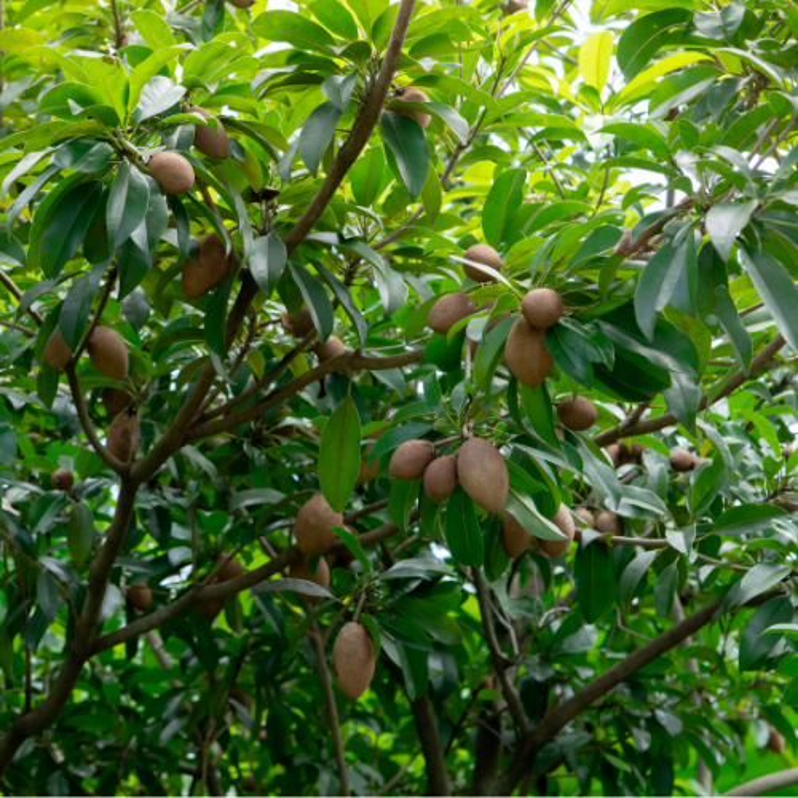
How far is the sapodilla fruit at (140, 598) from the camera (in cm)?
216.4
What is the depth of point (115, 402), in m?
1.87
